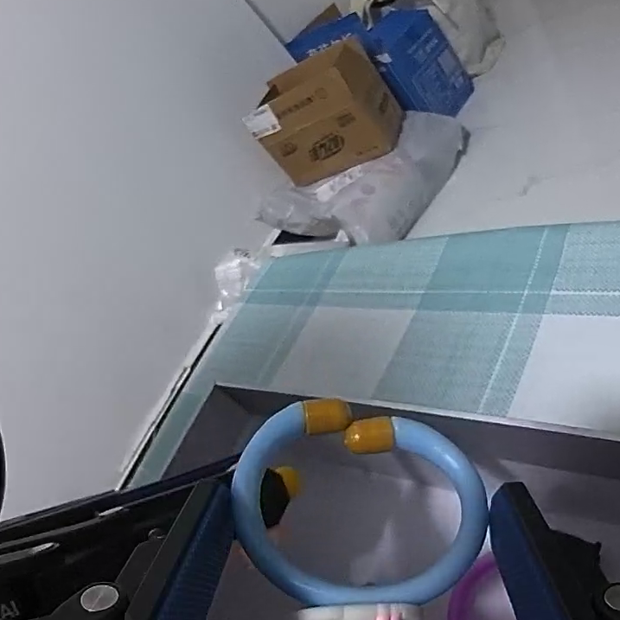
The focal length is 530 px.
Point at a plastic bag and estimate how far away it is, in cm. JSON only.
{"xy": [379, 198], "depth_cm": 100.5}
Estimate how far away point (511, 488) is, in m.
0.109
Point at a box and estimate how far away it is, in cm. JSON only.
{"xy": [326, 117], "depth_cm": 100.4}
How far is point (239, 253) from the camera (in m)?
1.112
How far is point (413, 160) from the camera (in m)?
1.036
